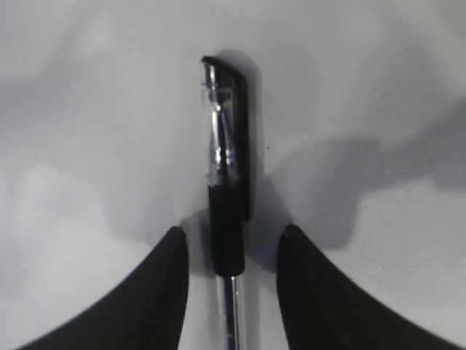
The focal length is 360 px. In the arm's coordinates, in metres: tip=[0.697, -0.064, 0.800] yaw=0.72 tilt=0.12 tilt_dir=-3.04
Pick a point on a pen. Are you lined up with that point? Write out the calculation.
Pen: pixel (227, 219)
Spot straight below the gripper: (230, 235)
Error right in the picture ≈ -0.001 m
Error up in the picture ≈ 0.010 m
Picture right, in the arm's axes = (cos(yaw), sin(yaw)) = (cos(0.72), sin(0.72)) = (0.752, 0.659)
Picture up, in the arm's axes = (-sin(yaw), cos(yaw)) = (-0.659, 0.752)
Move = error right × picture right + error up × picture up = -0.001 × (0.752, 0.659) + 0.010 × (-0.659, 0.752) = (-0.007, 0.007) m
Target = tip + move = (0.697, -0.064) + (-0.007, 0.007) = (0.690, -0.057) m
Distance to move = √((-0.007)² + 0.007²) = 0.010 m
Lined up (within 0.02 m)? 0.010 < 0.02, so yes
